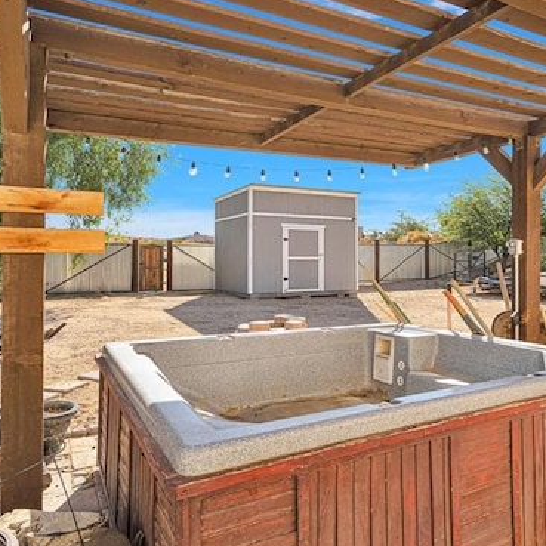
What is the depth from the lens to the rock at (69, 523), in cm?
177.6
